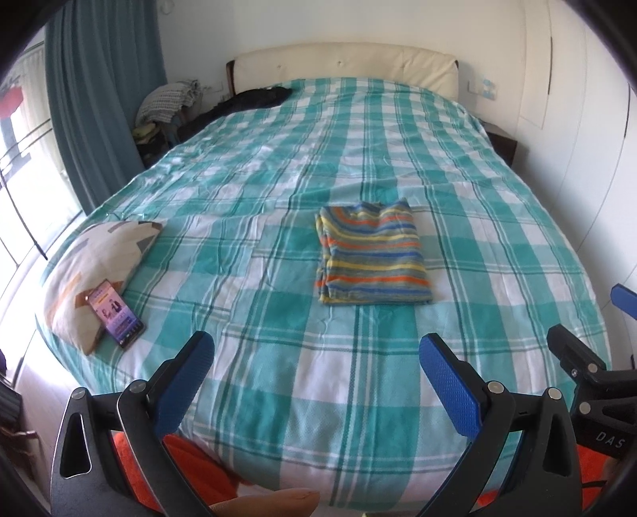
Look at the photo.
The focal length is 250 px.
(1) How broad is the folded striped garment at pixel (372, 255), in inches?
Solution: 7.2 inches
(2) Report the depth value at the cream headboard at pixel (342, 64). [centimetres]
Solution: 122.0 centimetres
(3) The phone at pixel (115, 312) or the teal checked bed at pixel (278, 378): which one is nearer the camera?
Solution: the teal checked bed
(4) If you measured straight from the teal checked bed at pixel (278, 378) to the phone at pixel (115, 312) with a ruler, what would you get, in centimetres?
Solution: 36.2 centimetres
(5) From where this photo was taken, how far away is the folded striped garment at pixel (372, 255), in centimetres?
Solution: 43.8 centimetres
